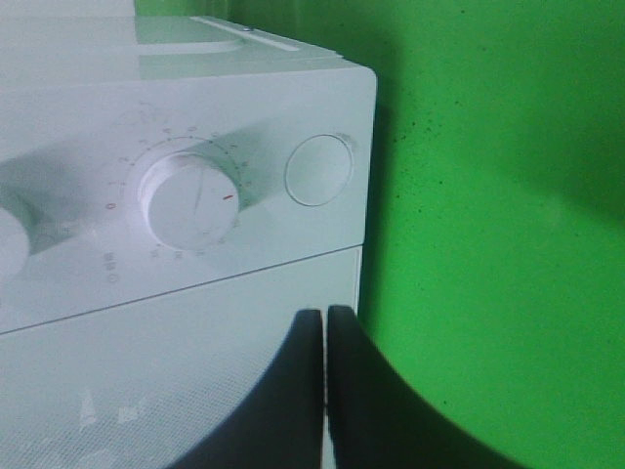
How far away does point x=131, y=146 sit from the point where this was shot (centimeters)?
18.6
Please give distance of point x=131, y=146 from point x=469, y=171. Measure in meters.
0.134
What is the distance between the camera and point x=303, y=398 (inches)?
3.0
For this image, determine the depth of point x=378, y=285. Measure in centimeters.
27.1
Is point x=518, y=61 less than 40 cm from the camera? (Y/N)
Y
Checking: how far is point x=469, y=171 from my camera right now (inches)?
7.9
